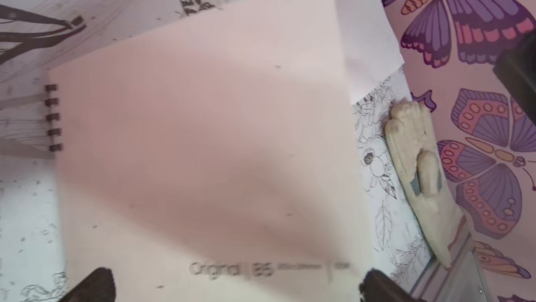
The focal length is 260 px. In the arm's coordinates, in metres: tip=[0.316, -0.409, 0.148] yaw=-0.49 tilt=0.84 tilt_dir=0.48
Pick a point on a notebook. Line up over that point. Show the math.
Notebook: pixel (373, 58)
Going straight down, the gripper lands at: (153, 235)
Error right in the image ≈ 0.315 m
Error up in the image ≈ 0.219 m
Image right, in the arm's axes = (cos(yaw), sin(yaw)) = (cos(-0.49), sin(-0.49)) = (0.882, -0.471)
Image up, in the arm's axes = (-sin(yaw), cos(yaw)) = (0.471, 0.882)
Move = error right × image right + error up × image up = 0.315 × (0.882, -0.471) + 0.219 × (0.471, 0.882) = (0.381, 0.045) m
New position = tip + move = (0.316, -0.409) + (0.381, 0.045) = (0.697, -0.364) m
Distance to move = √(0.381² + 0.045²) = 0.384 m
Lined up to begin with (within 0.02 m)? 0.384 ≥ 0.02, so no
